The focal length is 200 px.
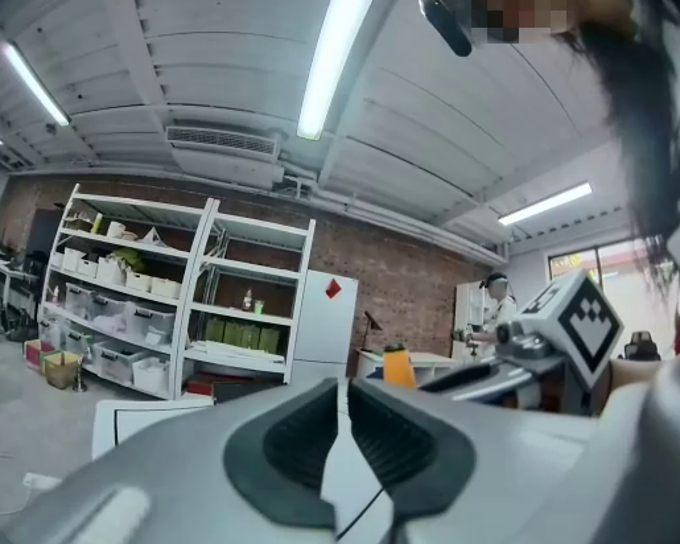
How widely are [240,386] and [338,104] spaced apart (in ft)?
7.110

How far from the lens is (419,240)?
3.193 m

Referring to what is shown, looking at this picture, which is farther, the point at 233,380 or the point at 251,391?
the point at 233,380

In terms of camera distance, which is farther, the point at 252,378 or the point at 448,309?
the point at 448,309

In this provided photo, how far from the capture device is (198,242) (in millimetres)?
1581

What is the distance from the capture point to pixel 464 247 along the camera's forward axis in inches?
123.08

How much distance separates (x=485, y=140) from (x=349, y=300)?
2.161 m

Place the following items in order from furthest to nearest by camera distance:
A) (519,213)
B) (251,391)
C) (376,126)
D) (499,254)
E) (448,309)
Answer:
1. (499,254)
2. (448,309)
3. (519,213)
4. (376,126)
5. (251,391)

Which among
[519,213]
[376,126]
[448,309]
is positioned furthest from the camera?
[448,309]

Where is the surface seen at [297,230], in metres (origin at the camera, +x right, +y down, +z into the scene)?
(-0.411, -0.408, 1.899)

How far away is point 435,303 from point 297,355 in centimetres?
240.4

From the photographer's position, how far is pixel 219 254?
212.2cm

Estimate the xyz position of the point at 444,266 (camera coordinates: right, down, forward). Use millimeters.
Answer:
(1839, -115, 3287)

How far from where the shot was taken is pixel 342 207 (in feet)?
8.341

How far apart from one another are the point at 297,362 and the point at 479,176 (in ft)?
9.642

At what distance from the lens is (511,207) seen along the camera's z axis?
2405 mm

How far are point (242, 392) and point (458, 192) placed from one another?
115.37 inches

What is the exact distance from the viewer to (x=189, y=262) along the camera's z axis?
1.515 metres

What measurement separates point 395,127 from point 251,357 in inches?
101.65

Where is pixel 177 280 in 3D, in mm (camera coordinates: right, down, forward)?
(-1909, 85, 1956)

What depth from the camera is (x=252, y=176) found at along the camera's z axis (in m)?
2.183

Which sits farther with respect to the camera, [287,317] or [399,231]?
[399,231]

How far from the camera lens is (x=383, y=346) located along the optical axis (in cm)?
267.2
